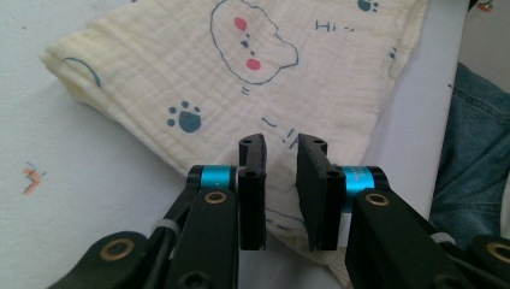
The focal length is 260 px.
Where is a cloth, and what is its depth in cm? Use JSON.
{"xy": [207, 72], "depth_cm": 11.5}
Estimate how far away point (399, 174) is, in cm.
12.7
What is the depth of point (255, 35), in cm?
14.5
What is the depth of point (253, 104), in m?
0.116
